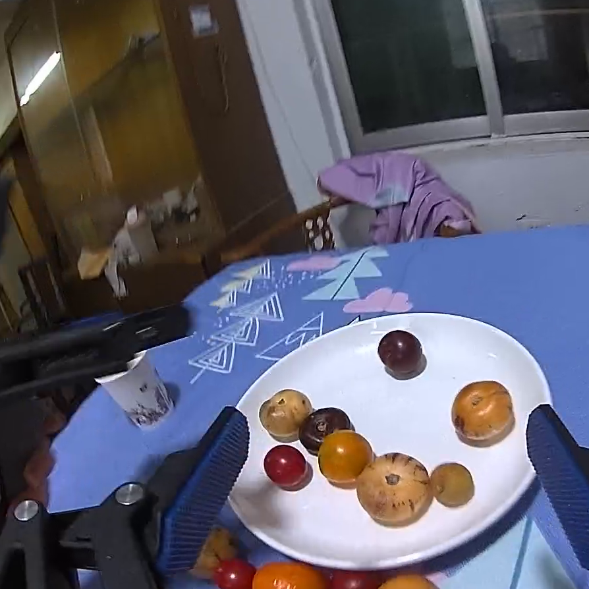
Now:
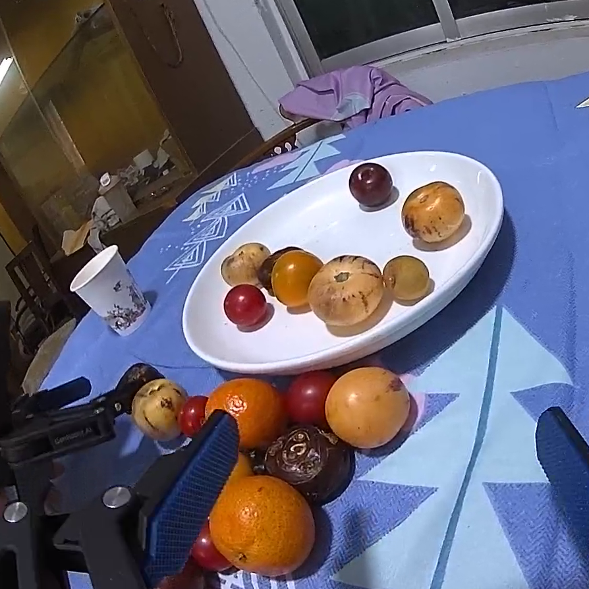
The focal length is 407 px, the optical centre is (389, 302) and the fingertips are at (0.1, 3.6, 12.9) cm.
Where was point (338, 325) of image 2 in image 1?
[383, 520]
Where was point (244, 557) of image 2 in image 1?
out of view
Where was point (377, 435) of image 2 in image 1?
out of view
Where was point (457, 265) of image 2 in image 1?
[499, 473]
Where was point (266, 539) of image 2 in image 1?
out of view
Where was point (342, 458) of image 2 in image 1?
out of view
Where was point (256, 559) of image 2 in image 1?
out of view
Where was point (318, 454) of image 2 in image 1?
out of view
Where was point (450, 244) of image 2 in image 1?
[492, 443]
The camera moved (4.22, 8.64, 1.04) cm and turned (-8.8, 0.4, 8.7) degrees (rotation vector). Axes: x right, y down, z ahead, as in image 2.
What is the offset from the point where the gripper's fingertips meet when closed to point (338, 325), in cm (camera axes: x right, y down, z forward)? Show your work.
Same point in image 1: (383, 520)
Lens distortion: too large to triangulate
Depth ≈ 23.7 cm
Right of the camera = (x - centre x) · depth / focal length = (338 - 389) · 23.7 / 407 = -3.0 cm
Down from the camera = (y - centre y) · depth / focal length = (325 - 302) · 23.7 / 407 = 1.3 cm
From the fingertips = (right, down, depth) - fingertips = (-3.0, 1.3, 23.7) - (0.1, 3.6, 12.9) = (-3.1, -2.3, 10.8) cm
Would the fingertips close on that exact spot? no
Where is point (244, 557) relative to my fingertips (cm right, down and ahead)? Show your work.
Same point in image 1: out of view, so can't triangulate
Depth ≈ 13.5 cm
Right of the camera ≈ -6.0 cm
Down from the camera ≈ 10.5 cm
From the fingertips = (right, down, depth) - fingertips = (-6.0, 10.5, 13.5) - (0.1, 3.6, 12.9) = (-6.1, 6.9, 0.6) cm
Would the fingertips close on that exact spot? no
